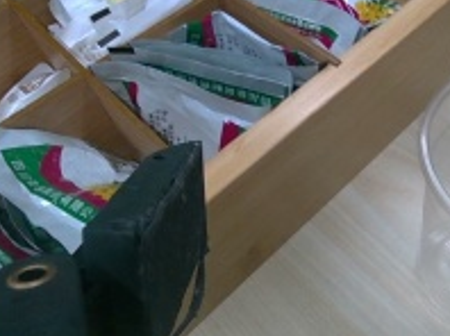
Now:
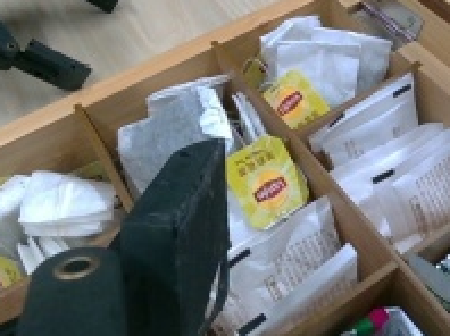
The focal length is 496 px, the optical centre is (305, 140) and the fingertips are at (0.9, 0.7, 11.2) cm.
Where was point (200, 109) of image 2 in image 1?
out of view
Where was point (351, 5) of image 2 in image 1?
out of view
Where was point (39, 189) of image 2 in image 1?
out of view
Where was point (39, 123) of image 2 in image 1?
out of view
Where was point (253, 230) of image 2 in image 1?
[112, 3]
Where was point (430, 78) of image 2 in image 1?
out of view
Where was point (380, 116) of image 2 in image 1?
out of view
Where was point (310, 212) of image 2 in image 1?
out of view
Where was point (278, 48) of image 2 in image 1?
out of view
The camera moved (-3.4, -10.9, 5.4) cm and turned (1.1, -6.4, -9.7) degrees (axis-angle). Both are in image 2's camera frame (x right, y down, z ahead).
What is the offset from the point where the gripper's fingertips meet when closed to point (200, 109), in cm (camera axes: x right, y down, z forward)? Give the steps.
Match in image 1: out of view, so can't triangulate
Depth ≈ 20.2 cm
Right of the camera = (x − centre x) × depth / focal length = (200 − 305) × 20.2 / 496 = -4.3 cm
Down from the camera = (y − centre y) × depth / focal length = (109 − 140) × 20.2 / 496 = -1.3 cm
From the fingertips = (right, down, depth) − fingertips = (-4.3, -1.3, 20.2) − (0.9, 0.7, 11.2) = (-5.2, -2.0, 9.0) cm
Would the fingertips close on that exact spot? no
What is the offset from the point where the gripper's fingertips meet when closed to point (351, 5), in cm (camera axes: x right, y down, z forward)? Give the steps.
Match in image 1: out of view, so can't triangulate
Depth ≈ 25.5 cm
Right of the camera = (x − centre x) × depth / focal length = (351 − 305) × 25.5 / 496 = 2.4 cm
Down from the camera = (y − centre y) × depth / focal length = (5 − 140) × 25.5 / 496 = -6.9 cm
From the fingertips = (right, down, depth) − fingertips = (2.4, -6.9, 25.5) − (0.9, 0.7, 11.2) = (1.5, -7.6, 14.3) cm
Would the fingertips close on that exact spot? no
